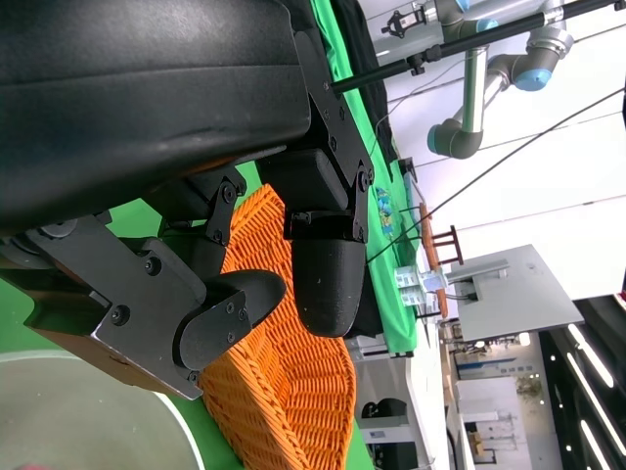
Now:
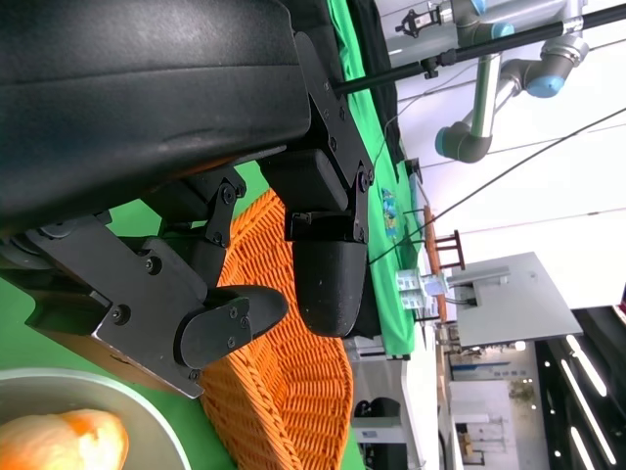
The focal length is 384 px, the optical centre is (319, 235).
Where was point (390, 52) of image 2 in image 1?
[378, 53]
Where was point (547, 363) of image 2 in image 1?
[553, 357]
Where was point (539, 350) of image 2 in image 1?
[544, 344]
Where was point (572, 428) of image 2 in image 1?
[582, 421]
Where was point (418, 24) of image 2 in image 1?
[403, 25]
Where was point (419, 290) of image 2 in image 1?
[418, 286]
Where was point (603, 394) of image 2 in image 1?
[611, 385]
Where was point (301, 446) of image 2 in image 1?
[306, 442]
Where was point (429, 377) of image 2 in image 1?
[433, 373]
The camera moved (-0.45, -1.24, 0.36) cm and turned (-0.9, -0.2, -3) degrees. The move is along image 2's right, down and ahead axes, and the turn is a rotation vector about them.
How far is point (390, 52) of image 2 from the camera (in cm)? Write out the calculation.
In image 1: (378, 53)
Lens distortion: small
With the camera's turn undone = (378, 53) rotated by (0.9, 0.2, 3) degrees = (390, 49)
Parallax in y = 49 - 52 = -3 px, too small to triangulate
Depth by eye: about 149.8 cm
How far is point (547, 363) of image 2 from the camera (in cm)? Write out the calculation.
In image 1: (553, 357)
Lens distortion: small
With the camera's turn undone = (553, 357) rotated by (0.9, 0.2, 3) degrees = (547, 363)
Parallax in x = 547 - 547 = 0 px, too small to triangulate
Depth by eye: about 451.4 cm
